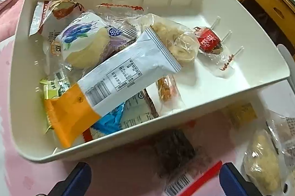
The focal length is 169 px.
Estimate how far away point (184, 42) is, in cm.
19.4
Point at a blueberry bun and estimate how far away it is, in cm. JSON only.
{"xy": [85, 43], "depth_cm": 14.7}
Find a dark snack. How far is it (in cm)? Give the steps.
Location: (174, 153)
Edges: (157, 156), (194, 148)
Apparent size = √((194 − 157)² + (156 − 148)²) = 38 px
Physical size ≈ 4.1 cm
Distance from the camera = focal length × physical size ÷ apparent size = 169 × 4.1 ÷ 38 = 18.2 cm
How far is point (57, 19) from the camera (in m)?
0.153
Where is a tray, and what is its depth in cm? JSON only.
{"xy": [29, 136], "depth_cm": 10.6}
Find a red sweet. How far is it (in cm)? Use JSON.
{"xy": [207, 41], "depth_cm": 22.6}
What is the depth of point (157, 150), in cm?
17.2
